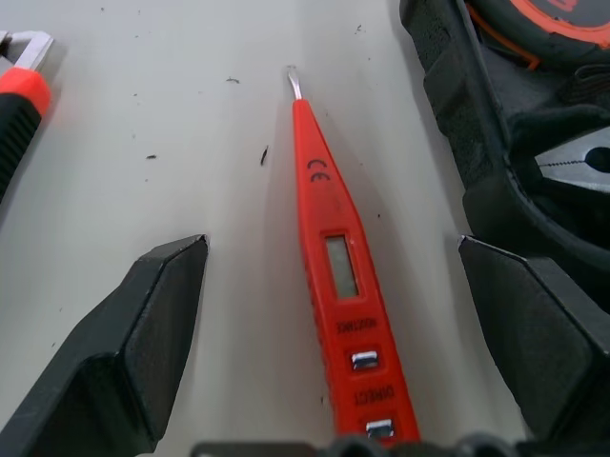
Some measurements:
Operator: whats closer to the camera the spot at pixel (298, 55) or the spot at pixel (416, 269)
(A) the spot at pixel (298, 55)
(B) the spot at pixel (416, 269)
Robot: (B) the spot at pixel (416, 269)
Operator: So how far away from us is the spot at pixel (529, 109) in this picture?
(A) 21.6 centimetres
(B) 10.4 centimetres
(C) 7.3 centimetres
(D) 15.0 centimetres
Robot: (B) 10.4 centimetres
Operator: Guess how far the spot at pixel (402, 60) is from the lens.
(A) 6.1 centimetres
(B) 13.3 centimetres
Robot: (B) 13.3 centimetres
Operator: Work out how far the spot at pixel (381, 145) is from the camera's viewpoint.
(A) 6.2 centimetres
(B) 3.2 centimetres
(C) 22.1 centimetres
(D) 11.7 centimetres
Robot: (D) 11.7 centimetres
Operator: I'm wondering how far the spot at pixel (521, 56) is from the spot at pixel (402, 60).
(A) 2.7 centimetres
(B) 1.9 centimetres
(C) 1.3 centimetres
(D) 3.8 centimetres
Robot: (D) 3.8 centimetres
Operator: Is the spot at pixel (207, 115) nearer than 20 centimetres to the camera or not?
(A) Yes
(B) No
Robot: (A) Yes
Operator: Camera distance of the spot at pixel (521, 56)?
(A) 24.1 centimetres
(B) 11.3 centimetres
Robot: (B) 11.3 centimetres
